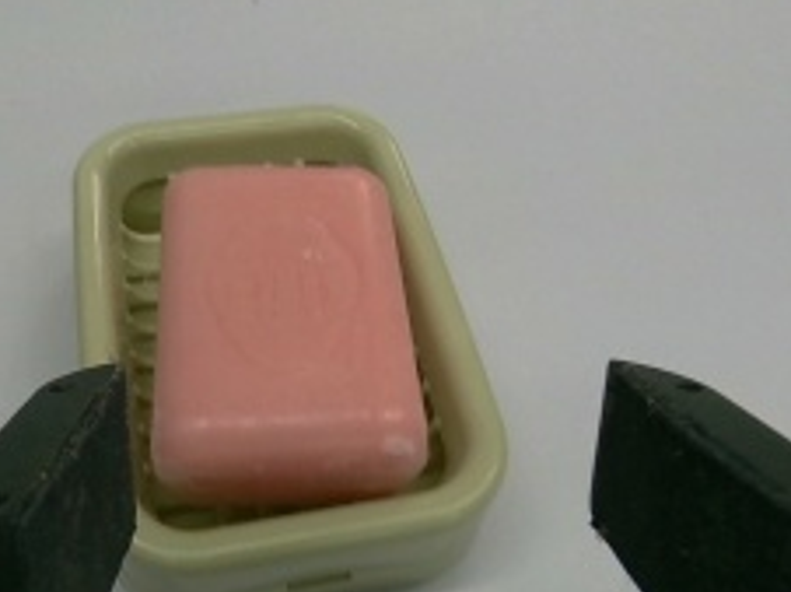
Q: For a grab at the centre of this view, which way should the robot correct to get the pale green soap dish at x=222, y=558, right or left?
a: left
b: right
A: a
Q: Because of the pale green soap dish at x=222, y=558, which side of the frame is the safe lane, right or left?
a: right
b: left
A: a
